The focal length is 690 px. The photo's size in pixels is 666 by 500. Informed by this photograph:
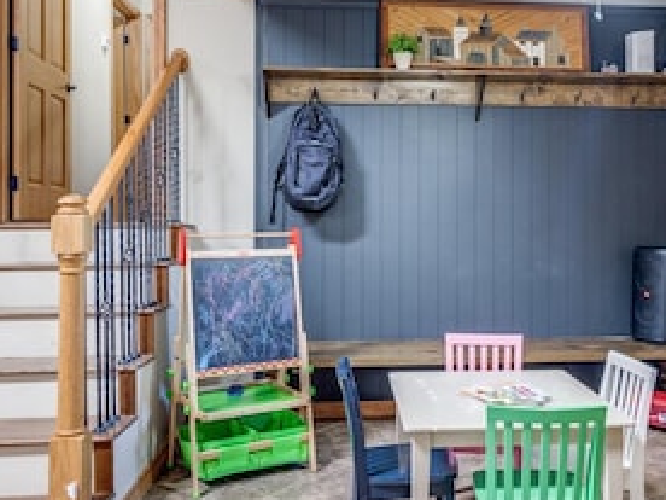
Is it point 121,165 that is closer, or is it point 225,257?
point 121,165

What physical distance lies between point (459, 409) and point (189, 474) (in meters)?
1.76

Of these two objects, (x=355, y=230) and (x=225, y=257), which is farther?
(x=355, y=230)

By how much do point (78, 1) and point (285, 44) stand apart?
1.67m

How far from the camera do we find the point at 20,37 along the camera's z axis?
4.30 metres

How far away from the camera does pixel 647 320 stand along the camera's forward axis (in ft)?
14.2

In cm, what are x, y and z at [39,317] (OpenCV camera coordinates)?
(-135, 30, 339)

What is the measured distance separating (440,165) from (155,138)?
1.84 metres

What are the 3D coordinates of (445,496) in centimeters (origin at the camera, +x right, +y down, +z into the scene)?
(40, 85, 243)

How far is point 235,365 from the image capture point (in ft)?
11.8

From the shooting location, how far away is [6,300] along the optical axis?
3662 millimetres

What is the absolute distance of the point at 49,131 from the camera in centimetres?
472

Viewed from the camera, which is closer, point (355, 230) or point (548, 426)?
point (548, 426)

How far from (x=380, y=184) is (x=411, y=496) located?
2647 mm

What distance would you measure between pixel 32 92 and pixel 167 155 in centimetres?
104

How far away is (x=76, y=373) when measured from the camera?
2614 millimetres

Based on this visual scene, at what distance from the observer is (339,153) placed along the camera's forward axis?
178 inches

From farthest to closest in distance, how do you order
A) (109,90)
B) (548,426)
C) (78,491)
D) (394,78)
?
(109,90), (394,78), (78,491), (548,426)

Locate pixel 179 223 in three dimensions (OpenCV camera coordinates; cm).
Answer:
(-92, -17, 436)

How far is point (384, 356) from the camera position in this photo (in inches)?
165

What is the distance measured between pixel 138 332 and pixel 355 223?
169cm

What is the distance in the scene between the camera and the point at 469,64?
448cm

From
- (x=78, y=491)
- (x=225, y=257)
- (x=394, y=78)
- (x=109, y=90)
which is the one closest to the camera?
(x=78, y=491)
